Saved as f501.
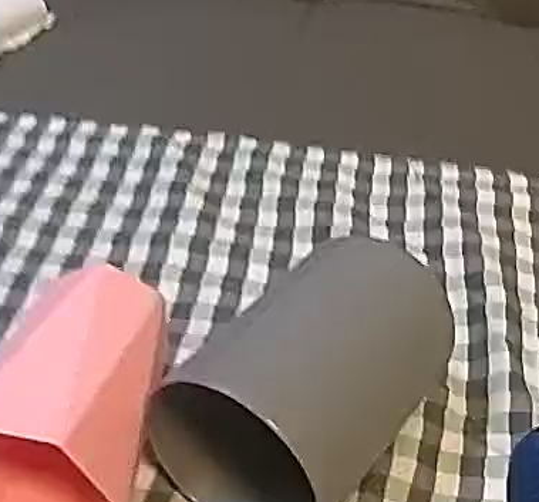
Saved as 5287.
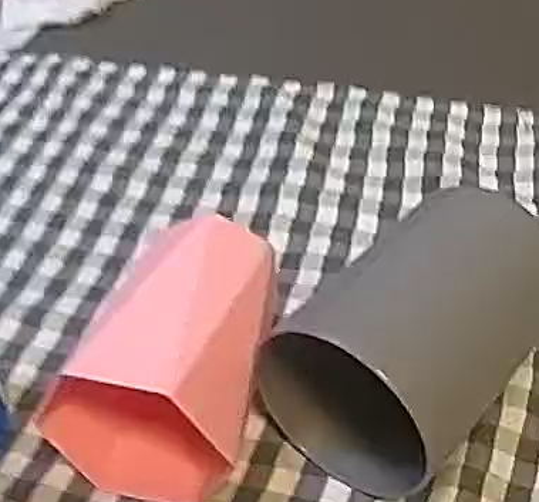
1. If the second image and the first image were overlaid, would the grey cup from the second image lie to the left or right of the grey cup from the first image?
right
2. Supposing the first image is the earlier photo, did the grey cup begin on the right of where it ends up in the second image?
no
